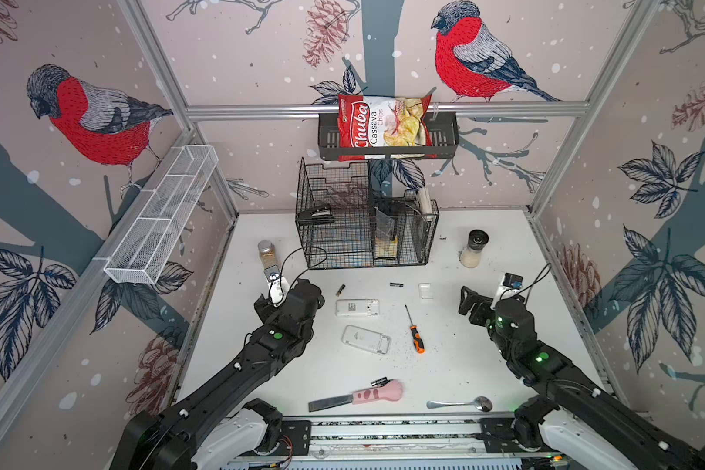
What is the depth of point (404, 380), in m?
0.83
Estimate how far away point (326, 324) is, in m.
0.92
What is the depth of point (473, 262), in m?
1.04
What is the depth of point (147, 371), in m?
0.80
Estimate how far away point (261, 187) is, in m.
1.19
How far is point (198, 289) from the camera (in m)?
1.07
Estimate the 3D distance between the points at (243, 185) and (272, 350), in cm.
79.9
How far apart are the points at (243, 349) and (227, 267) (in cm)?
59.4
